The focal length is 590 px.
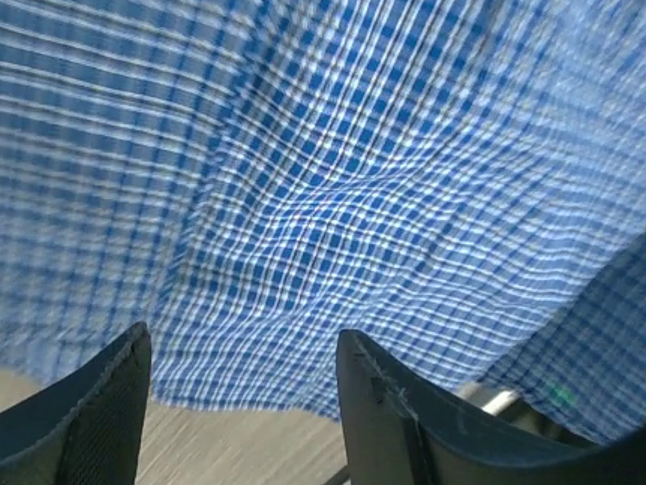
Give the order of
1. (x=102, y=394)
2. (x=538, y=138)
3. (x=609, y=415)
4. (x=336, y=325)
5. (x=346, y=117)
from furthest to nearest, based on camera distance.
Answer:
(x=609, y=415) → (x=336, y=325) → (x=538, y=138) → (x=346, y=117) → (x=102, y=394)

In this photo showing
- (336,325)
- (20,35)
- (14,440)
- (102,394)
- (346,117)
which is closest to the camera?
(14,440)

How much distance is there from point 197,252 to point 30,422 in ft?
0.382

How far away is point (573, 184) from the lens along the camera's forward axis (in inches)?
8.58

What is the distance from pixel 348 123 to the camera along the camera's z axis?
0.577ft

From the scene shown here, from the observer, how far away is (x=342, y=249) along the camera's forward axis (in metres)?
0.209

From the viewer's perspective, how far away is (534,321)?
0.255 metres

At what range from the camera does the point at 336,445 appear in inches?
11.42

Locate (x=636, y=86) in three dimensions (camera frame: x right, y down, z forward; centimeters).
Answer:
(9.9, -5.0, 20.0)

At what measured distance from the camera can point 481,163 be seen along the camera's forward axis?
0.651 ft

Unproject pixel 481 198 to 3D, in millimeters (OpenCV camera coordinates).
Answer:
(54, -15, 210)

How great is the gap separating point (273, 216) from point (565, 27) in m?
0.102

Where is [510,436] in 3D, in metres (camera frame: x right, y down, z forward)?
(0.025, 0.026, 0.081)

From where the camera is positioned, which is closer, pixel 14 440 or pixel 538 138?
pixel 14 440

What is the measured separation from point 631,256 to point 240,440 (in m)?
0.185

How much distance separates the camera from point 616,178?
22.2cm

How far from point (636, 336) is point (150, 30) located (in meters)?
0.234

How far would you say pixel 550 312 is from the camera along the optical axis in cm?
25.5

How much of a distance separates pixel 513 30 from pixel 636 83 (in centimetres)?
5.4

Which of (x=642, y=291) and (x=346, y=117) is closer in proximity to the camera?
(x=346, y=117)

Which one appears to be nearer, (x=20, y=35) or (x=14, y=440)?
(x=14, y=440)

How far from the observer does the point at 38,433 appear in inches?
2.99

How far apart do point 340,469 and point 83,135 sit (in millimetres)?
221
